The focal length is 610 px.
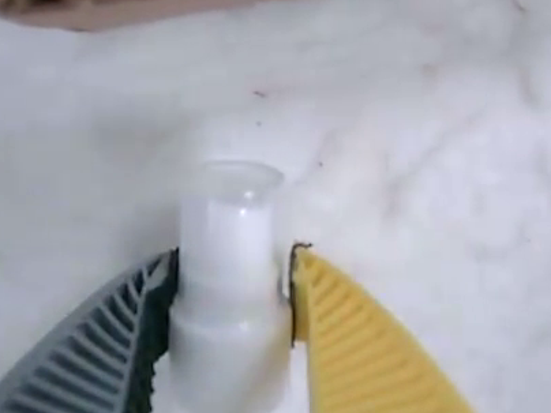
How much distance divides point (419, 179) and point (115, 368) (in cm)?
8.3

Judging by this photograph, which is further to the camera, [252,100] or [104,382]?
[252,100]

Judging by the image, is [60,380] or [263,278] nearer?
[60,380]

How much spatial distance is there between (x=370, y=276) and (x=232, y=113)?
0.05 metres

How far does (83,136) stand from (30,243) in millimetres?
27

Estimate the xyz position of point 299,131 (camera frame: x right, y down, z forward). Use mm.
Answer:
(5, -17, 140)

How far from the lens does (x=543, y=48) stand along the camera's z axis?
144 mm

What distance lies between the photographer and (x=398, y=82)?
141mm

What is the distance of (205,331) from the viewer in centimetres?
11.6

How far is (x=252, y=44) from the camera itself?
0.446 feet

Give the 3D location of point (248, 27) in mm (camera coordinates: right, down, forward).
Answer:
(-6, -40, 135)

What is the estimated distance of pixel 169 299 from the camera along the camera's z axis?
0.12m

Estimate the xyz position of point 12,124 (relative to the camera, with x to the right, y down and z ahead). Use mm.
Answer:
(-58, -18, 133)

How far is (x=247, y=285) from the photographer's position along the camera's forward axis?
0.387 ft

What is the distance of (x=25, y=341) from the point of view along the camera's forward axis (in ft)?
0.46

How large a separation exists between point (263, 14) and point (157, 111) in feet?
0.10

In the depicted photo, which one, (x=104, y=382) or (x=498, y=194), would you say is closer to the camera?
(x=104, y=382)

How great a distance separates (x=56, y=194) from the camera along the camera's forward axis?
13.6cm

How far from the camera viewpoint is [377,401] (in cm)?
9.2

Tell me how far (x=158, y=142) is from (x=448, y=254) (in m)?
0.07

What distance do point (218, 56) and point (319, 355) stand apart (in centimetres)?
6.9
